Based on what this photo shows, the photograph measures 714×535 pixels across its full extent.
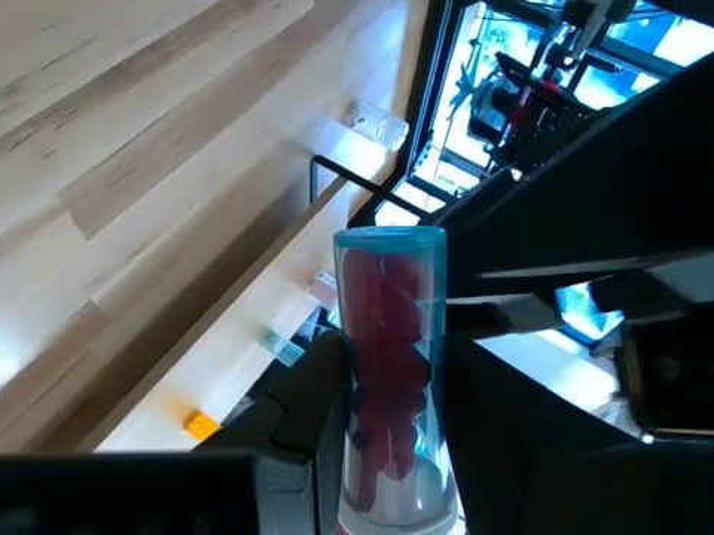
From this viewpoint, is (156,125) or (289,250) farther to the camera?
(289,250)

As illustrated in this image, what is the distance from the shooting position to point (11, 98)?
20.4 centimetres

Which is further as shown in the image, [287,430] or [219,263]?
[219,263]

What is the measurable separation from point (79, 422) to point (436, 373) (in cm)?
38.3

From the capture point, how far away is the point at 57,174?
0.796 ft

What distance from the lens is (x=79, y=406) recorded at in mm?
365

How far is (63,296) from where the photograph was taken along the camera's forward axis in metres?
0.291

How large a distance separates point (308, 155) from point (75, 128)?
0.265m

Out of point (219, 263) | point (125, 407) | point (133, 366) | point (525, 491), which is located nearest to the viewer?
point (525, 491)

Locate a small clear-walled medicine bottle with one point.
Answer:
[384, 349]

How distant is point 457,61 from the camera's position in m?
0.708

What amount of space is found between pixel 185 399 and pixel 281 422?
1.286 feet

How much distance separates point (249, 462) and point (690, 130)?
10.4 cm

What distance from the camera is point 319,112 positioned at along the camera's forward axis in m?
0.454

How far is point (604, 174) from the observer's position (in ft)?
0.336

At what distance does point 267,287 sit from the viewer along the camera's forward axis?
1.468 ft

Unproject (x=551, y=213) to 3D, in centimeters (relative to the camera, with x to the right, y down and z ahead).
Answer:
(4.3, -1.2, 10.7)

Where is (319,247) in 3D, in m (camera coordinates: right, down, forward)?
(-0.040, -0.021, 0.512)
